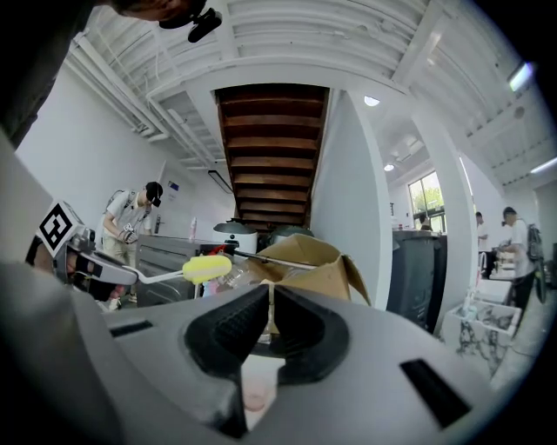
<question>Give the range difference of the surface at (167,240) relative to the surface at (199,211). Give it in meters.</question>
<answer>about -2.33 meters</answer>
